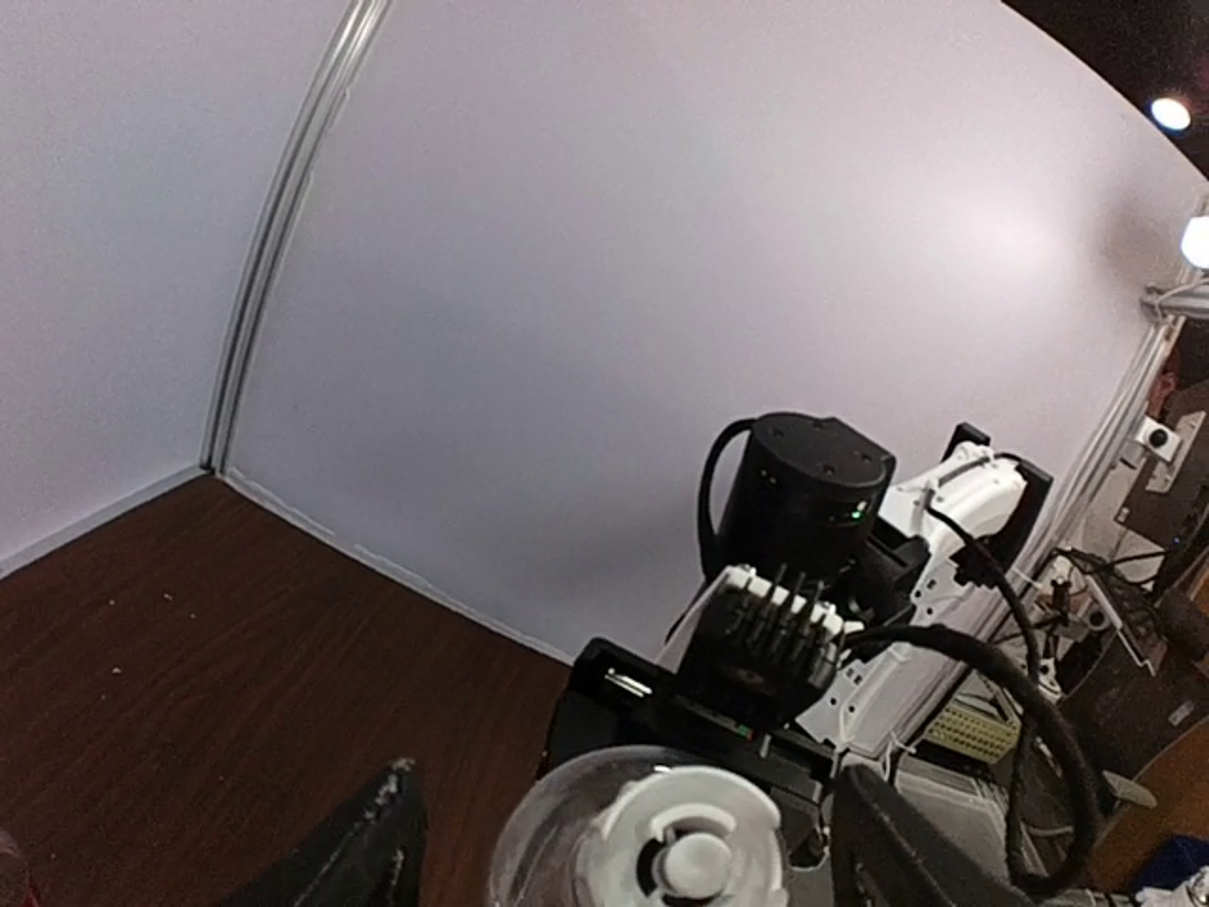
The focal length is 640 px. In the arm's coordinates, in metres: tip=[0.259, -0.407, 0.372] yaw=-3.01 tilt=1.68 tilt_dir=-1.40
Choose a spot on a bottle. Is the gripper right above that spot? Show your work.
Bottle: pixel (631, 826)
Going straight down, the gripper lands at: (628, 802)
Error right in the picture ≈ 0.000 m
Error up in the picture ≈ -0.006 m
Picture right, in the arm's axes = (cos(yaw), sin(yaw)) = (cos(-3.01), sin(-3.01)) = (-0.991, -0.131)
Picture up, in the arm's axes = (-sin(yaw), cos(yaw)) = (0.131, -0.991)
Move = error right · picture right + error up · picture up = 0.000 · (-0.991, -0.131) + (-0.006) · (0.131, -0.991) = (-0.001, 0.006) m
New position = tip + move = (0.259, -0.407) + (-0.001, 0.006) = (0.258, -0.401) m
Distance to move = √((-0.001)² + 0.006²) = 0.006 m
Lined up (within 0.02 m)? 0.006 < 0.02, so yes
